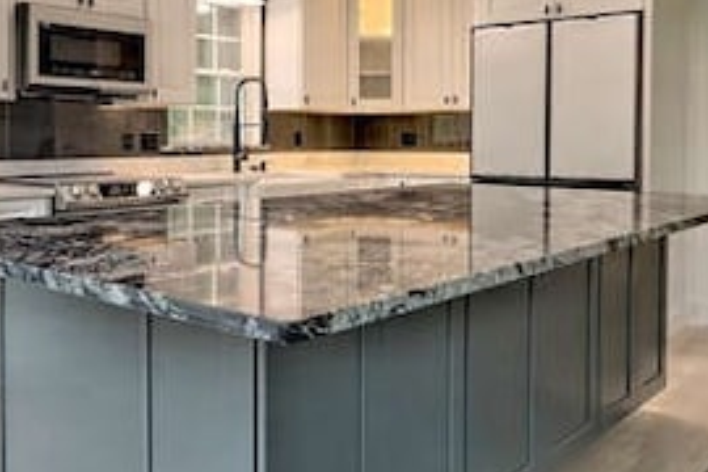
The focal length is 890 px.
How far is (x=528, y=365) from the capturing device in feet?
8.76

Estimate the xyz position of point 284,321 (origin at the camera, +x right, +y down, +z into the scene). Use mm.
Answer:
(-95, 110, 1184)

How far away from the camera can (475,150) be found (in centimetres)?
529

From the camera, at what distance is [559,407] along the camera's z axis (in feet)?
9.51

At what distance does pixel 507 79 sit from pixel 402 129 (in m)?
1.47

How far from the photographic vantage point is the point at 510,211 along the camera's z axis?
282 centimetres

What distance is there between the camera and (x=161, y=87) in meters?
4.72

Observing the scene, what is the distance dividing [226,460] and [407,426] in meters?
0.52

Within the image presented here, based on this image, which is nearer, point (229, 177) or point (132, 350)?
point (132, 350)

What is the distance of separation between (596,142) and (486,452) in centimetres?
278

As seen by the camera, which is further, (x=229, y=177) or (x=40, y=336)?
(x=229, y=177)

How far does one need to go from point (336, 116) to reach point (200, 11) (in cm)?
149

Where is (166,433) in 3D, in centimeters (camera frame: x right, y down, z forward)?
(-39, 40, 181)

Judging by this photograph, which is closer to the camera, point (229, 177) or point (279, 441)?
point (279, 441)

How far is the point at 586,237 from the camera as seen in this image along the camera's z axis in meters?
2.15

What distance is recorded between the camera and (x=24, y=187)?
11.9ft

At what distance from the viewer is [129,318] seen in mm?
1867

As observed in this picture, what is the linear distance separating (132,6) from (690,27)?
11.0ft

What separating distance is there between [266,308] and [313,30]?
4729 mm

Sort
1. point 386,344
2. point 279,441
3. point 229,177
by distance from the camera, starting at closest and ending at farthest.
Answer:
point 279,441 < point 386,344 < point 229,177

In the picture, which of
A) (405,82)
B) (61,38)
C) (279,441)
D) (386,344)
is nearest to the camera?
(279,441)

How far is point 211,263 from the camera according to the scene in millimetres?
1624

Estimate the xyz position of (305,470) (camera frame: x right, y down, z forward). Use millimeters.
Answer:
(-100, 447, 1757)
